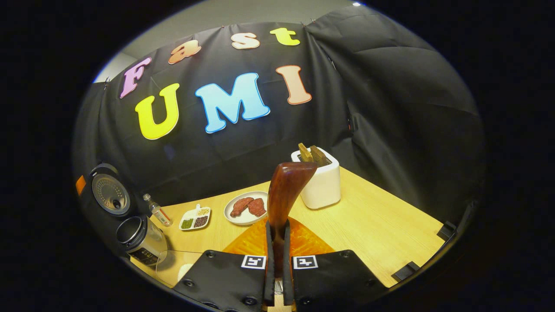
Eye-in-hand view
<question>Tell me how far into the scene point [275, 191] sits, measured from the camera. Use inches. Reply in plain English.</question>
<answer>The camera sees point [275, 191] at a depth of 3.8 in.</answer>
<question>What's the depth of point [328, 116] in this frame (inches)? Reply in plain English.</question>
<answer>The depth of point [328, 116] is 33.1 in.</answer>
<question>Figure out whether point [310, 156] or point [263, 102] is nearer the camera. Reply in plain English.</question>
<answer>In the depth comparison of point [263, 102] and point [310, 156], the closer one is point [310, 156].</answer>
